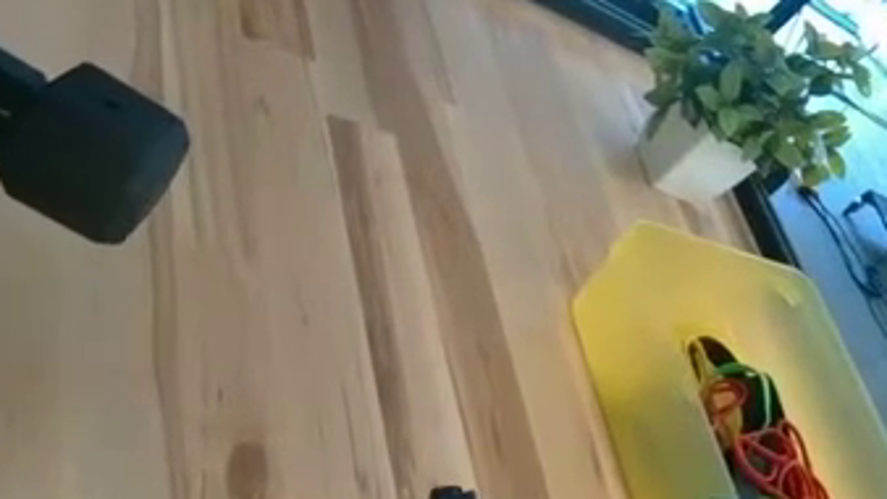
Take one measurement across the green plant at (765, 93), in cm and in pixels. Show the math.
Physical size ~ 15.5 cm
Edge pixels: (647, 56), (845, 118)
Size in pixels = sqrt((845 - 647)**2 + (118 - 56)**2) = 207 px
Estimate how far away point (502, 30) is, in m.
0.64
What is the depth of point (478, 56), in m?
0.59
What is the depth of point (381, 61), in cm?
51.9
